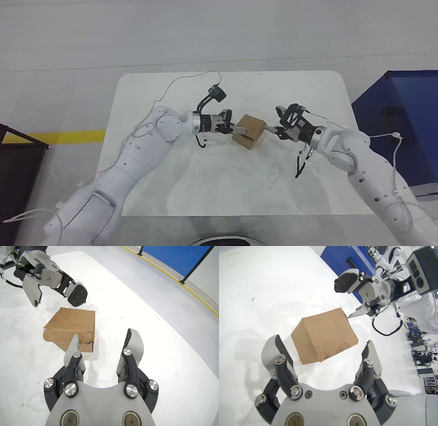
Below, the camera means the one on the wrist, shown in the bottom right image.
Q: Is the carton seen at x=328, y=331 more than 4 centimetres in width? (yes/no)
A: yes
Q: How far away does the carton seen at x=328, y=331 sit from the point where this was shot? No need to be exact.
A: 15 centimetres
